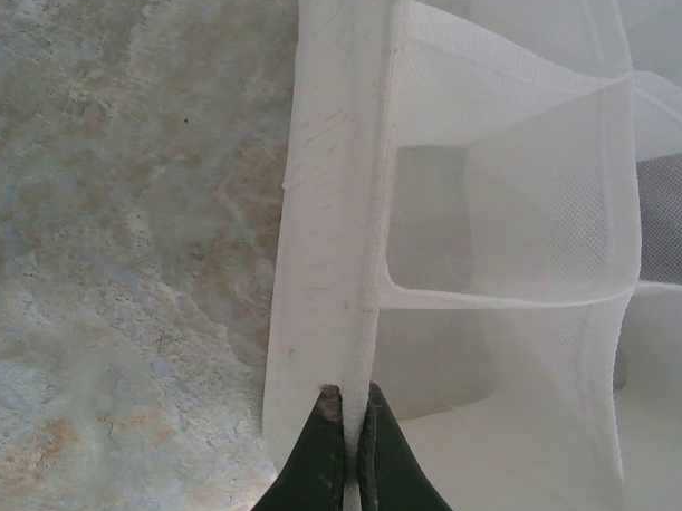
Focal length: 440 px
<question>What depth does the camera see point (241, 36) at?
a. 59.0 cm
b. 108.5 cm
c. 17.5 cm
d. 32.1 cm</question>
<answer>c</answer>
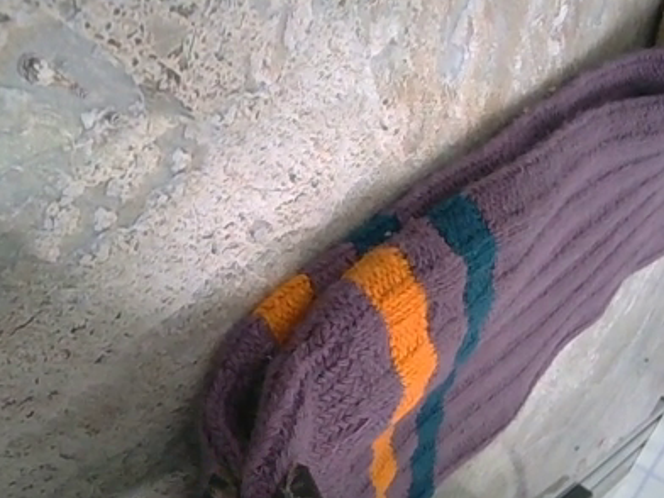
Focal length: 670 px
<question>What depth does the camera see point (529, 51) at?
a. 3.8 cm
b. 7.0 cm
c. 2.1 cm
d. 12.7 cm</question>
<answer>d</answer>
